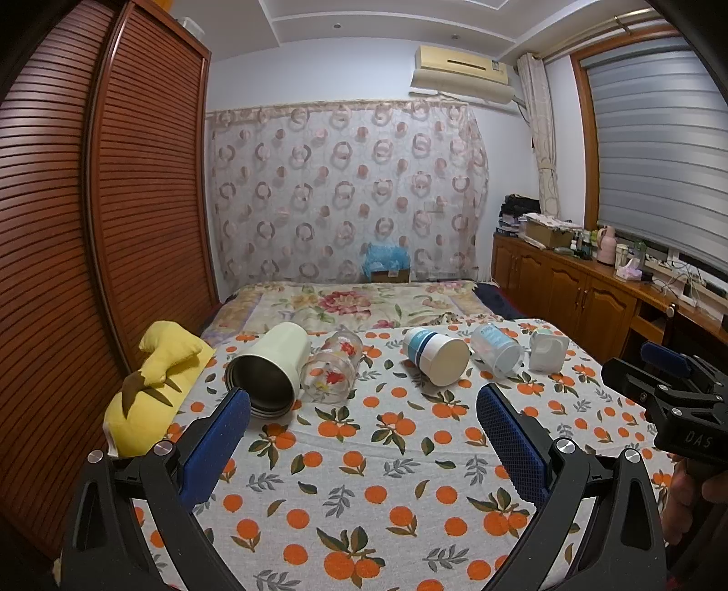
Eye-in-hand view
The camera sees the point at 486,227 at a depth of 2.23 m.
The actual distance between the point at 224,175 and the point at 486,227 is close to 2.28 m.
Along the camera's viewing axis, the point at 467,394 is 0.35 m out.
Of the point at 224,175 and the point at 465,527, the one in front from the camera's view is the point at 465,527.
From the point at 563,237 to the point at 587,257 it is 0.23 m.
